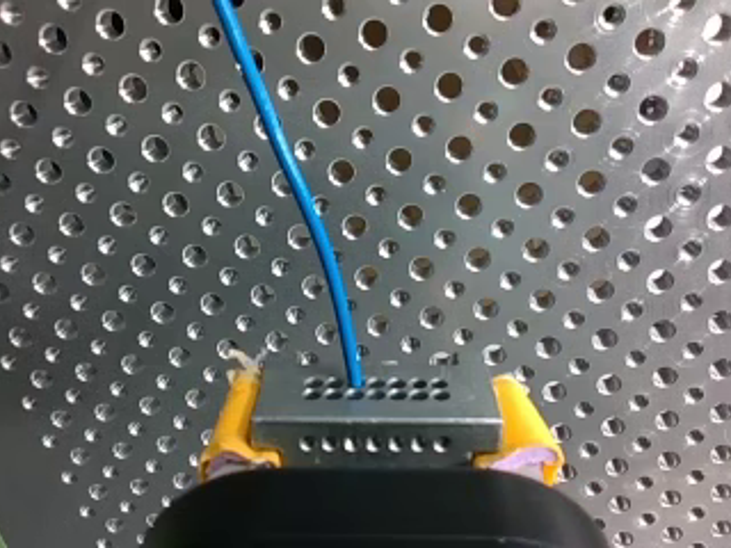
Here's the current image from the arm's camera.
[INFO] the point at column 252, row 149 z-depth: 23 cm
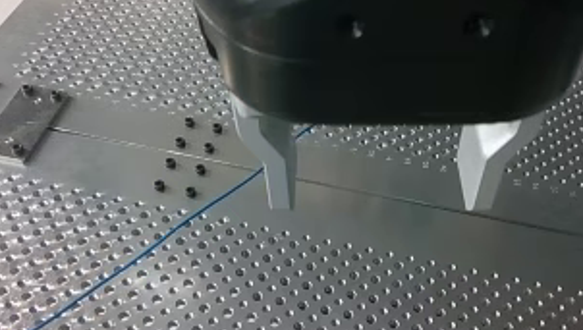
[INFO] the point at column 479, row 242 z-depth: 56 cm
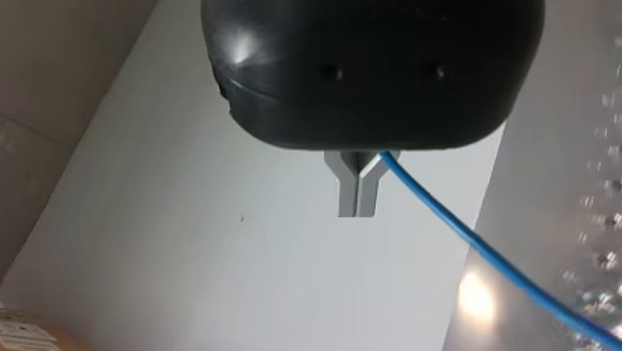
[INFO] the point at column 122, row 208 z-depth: 172 cm
